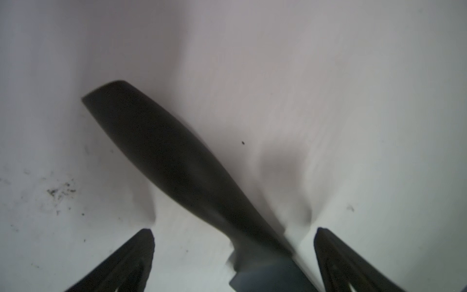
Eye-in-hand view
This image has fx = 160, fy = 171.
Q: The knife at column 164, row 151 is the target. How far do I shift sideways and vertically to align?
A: Left 0.032 m, then up 0.051 m
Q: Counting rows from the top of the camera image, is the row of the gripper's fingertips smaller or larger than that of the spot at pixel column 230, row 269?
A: Smaller
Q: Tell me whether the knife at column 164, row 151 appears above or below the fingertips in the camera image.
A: Above
